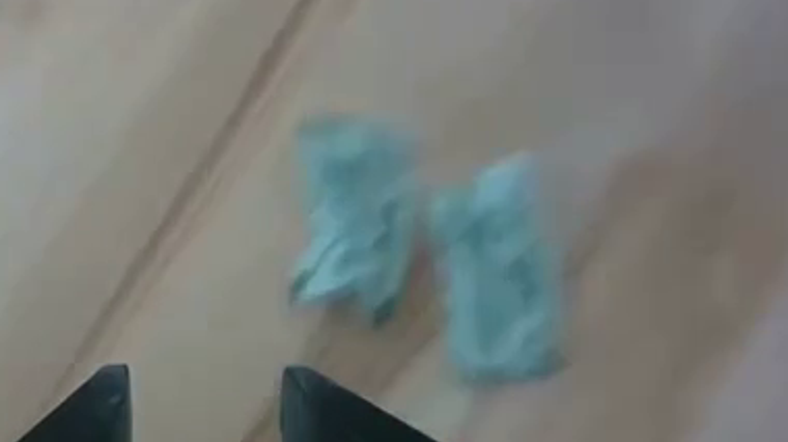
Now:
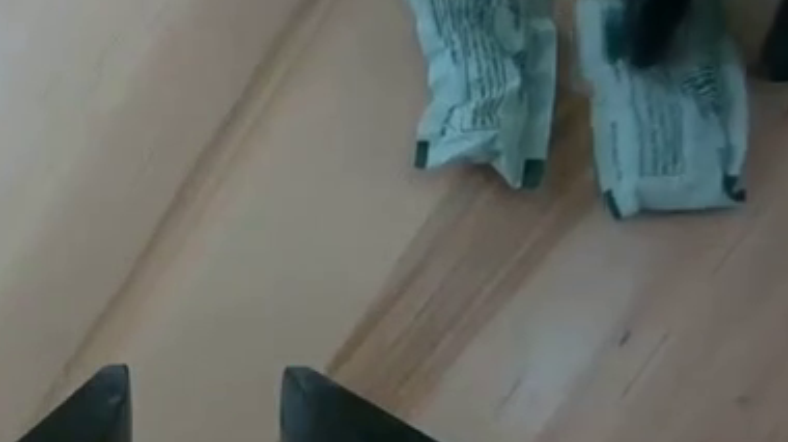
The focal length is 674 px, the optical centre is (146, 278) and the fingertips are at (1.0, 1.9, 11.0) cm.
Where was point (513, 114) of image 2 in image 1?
[370, 262]
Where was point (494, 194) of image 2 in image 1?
[356, 326]
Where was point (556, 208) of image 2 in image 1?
[404, 340]
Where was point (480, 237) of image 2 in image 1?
[343, 360]
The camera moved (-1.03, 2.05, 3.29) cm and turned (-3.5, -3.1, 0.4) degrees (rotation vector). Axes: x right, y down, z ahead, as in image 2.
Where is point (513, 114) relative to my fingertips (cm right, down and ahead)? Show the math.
In image 1: (370, 262)
Lens distortion: small
Corrected for the turn = (370, 262) rotated by (3.5, 3.1, -0.4) degrees = (412, 218)
Parallax in y = 218 - 114 = 104 px
Pixels from centre = 218 - 278 = -60 px
Depth = (focal length * move down - pixels from centre * move ahead) / parallax = (674 * 2.05 - (-60) * 3.29) / 104 = (1381.7 - (-197.4)) / 104 = 1579.1 / 104 = 15.2 cm
Right of the camera = (x - centre x) * depth / focal length = (513 - 146) * 15.2 / 674 = 8.3 cm
Down from the camera = (y - centre y) * depth / focal length = (114 - 278) * 15.2 / 674 = -3.7 cm
From the fingertips = (right, down, depth) - fingertips = (8.3, -3.7, 15.2) - (1.0, 1.9, 11.0) = (7.3, -5.6, 4.2) cm
Between the fingers? no
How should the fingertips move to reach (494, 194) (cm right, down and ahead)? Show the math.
In image 1: (356, 326)
Lens distortion: small
Corrected for the turn = (356, 326) rotated by (3.5, 3.1, -0.4) degrees = (396, 284)
Parallax in x = 396 - 494 = -98 px
Pixels from centre = 396 - 146 = 250 px
Depth = (focal length * move right - pixels from centre * move ahead) / parallax = (674 * (-1.03) - 250 * 3.29) / (-98) = (-694.22 - 822.5) / (-98) = -1516.72 / (-98) = 15.5 cm
Right of the camera = (x - centre x) * depth / focal length = (494 - 146) * 15.5 / 674 = 8.0 cm
Down from the camera = (y - centre y) * depth / focal length = (194 - 278) * 15.5 / 674 = -1.9 cm
From the fingertips = (right, down, depth) - fingertips = (8.0, -1.9, 15.5) - (1.0, 1.9, 11.0) = (7.0, -3.8, 4.5) cm
Between the fingers? no
